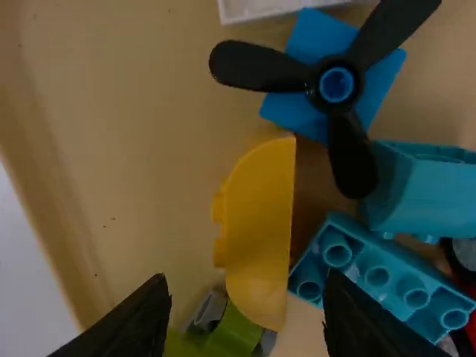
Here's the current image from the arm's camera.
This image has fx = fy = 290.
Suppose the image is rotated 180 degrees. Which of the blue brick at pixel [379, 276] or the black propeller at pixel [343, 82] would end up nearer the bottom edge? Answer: The black propeller.
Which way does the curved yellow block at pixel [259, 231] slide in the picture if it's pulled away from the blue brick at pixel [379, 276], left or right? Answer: Left.
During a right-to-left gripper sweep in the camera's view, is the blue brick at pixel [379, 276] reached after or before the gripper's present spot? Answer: Before.
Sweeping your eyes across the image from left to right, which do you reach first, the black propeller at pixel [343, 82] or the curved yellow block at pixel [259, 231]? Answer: The curved yellow block.
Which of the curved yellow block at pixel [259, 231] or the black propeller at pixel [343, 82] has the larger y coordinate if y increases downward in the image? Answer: The curved yellow block.
